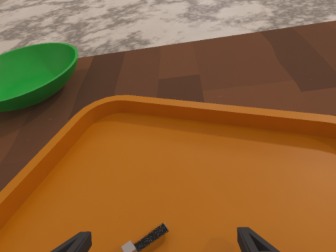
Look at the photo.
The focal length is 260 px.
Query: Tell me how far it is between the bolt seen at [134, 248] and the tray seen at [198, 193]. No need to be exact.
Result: 2 inches
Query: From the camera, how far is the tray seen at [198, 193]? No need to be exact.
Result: 6 inches
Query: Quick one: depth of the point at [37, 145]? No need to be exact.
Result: 9 inches
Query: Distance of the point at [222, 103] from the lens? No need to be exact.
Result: 9 inches
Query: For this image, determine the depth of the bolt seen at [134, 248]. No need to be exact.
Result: 5 inches
